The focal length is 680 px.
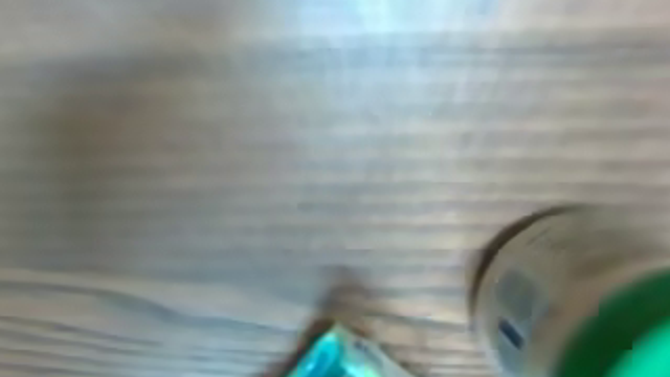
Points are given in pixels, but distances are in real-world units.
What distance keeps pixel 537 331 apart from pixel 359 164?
7.5 centimetres

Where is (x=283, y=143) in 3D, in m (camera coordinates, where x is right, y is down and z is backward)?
(-0.017, -0.014, -0.216)

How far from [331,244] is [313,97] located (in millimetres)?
48

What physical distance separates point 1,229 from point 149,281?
0.162ft

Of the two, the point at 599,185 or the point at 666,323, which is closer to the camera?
the point at 666,323

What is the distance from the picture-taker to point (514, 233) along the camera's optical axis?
23.3cm

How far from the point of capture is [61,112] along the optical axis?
205 millimetres

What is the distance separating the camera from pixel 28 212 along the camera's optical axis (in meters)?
0.21

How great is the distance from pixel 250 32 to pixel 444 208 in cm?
8.5

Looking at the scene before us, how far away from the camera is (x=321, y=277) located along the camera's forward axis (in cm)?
22.7

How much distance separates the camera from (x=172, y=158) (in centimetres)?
21.2

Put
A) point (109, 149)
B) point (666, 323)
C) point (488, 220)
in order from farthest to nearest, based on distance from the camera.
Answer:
1. point (488, 220)
2. point (109, 149)
3. point (666, 323)

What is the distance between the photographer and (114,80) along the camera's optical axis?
0.674 feet

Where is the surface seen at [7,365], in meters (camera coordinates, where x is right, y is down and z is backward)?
(-0.110, 0.059, -0.219)

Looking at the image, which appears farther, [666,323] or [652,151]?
[652,151]

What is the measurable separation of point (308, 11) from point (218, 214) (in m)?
0.07

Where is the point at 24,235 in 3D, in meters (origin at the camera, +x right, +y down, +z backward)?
(-0.099, 0.015, -0.211)

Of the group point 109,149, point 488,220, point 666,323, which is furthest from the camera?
point 488,220

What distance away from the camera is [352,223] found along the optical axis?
22.5 cm

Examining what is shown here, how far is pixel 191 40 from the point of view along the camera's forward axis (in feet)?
0.68

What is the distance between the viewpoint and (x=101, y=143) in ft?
0.68

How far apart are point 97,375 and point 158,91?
98 millimetres
